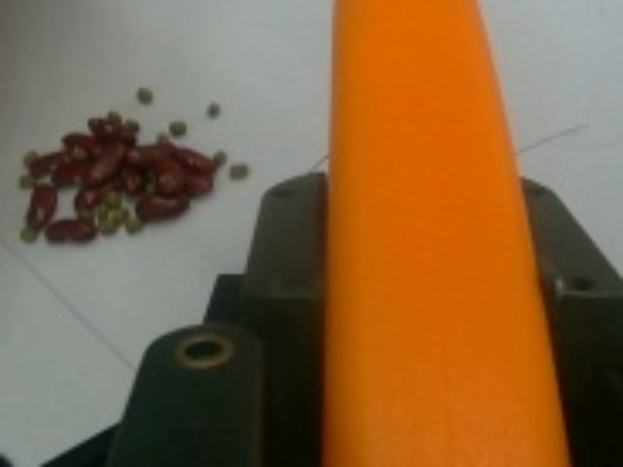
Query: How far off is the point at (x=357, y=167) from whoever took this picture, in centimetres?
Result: I'd say 8.9 centimetres.
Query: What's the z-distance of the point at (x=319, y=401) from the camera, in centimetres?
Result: 8.1 centimetres.
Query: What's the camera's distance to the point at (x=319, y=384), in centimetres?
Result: Looks like 8.1 centimetres.
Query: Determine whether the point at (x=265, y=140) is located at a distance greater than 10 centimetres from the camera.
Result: Yes
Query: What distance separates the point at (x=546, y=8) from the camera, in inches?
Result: About 10.3 inches from the camera.
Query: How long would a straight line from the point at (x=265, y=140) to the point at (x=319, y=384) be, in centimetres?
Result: I'd say 16.3 centimetres.
